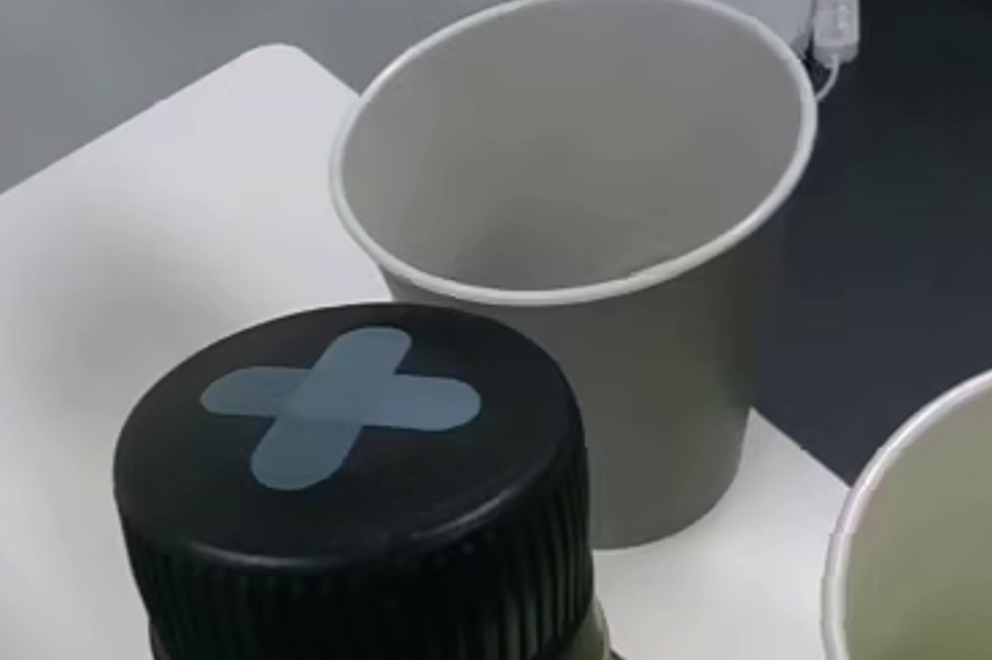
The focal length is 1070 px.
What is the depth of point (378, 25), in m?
2.132
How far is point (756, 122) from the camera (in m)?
0.493
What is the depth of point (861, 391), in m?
1.506
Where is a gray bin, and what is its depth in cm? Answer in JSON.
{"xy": [578, 233], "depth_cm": 62.0}
